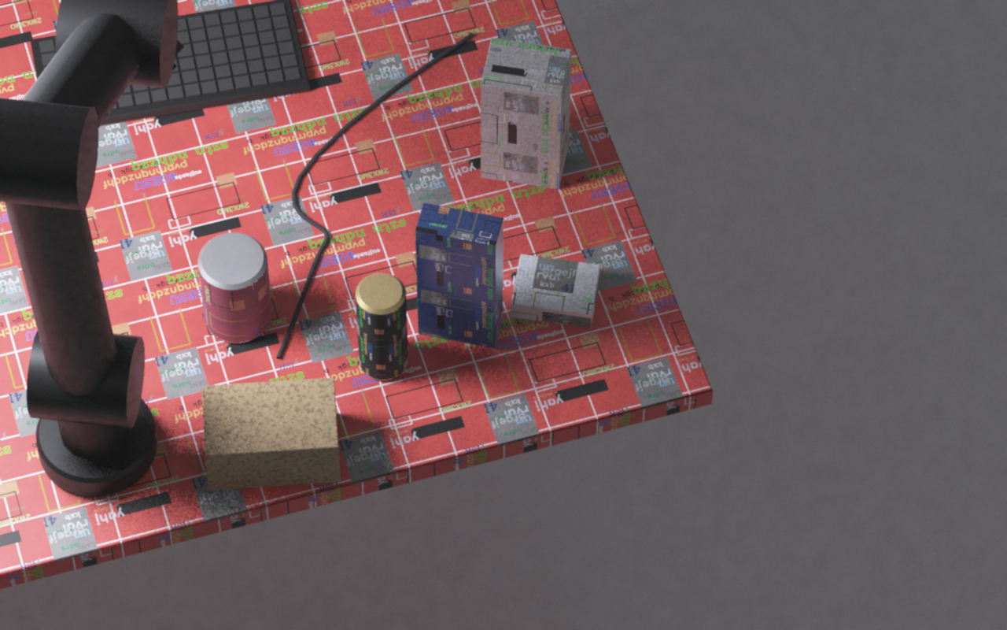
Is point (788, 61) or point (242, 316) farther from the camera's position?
point (788, 61)

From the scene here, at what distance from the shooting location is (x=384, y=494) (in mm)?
4947

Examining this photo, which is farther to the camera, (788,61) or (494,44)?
(788,61)

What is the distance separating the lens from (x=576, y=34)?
5389mm

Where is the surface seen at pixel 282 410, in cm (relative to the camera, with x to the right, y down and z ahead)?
(-23.0, 10.0, 382.6)

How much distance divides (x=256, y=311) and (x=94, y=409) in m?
0.261

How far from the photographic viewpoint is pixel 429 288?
3886mm

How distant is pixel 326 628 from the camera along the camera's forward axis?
483.2 centimetres

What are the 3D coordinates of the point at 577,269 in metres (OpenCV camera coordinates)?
(0.081, -0.049, 3.979)

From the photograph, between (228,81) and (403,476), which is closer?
(403,476)

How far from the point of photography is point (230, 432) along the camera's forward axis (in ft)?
12.502

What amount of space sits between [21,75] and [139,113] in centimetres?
15.3

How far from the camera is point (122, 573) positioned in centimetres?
487.7

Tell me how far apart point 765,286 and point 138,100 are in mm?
1299

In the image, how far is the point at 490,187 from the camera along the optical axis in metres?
4.074

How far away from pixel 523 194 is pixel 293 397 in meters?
0.401

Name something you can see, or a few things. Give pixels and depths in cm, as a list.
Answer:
- box [555, 290]: 396.3 cm

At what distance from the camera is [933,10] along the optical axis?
213.23 inches
